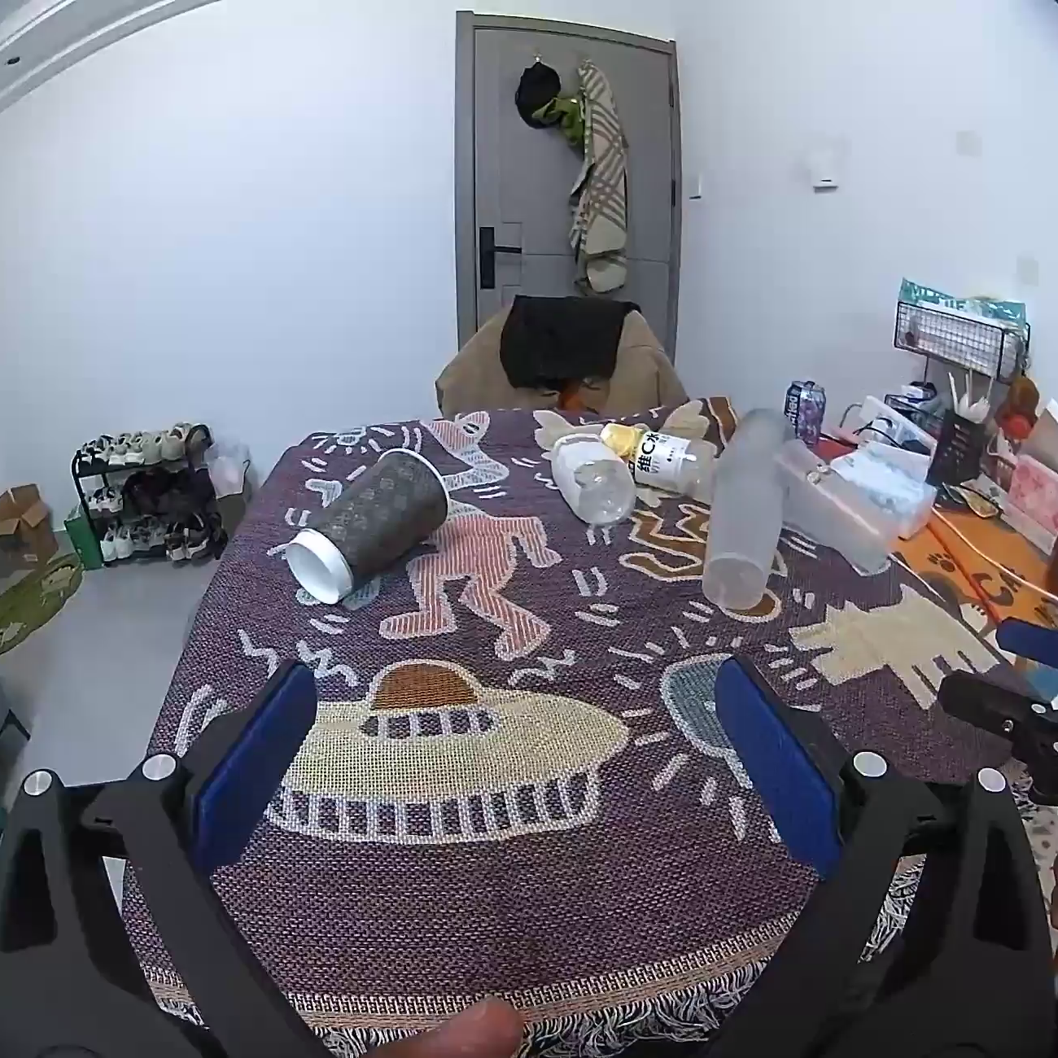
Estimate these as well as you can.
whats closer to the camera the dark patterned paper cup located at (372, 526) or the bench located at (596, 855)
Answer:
the bench
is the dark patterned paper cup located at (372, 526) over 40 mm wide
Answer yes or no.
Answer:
yes
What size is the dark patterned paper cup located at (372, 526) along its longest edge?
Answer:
around 155 mm
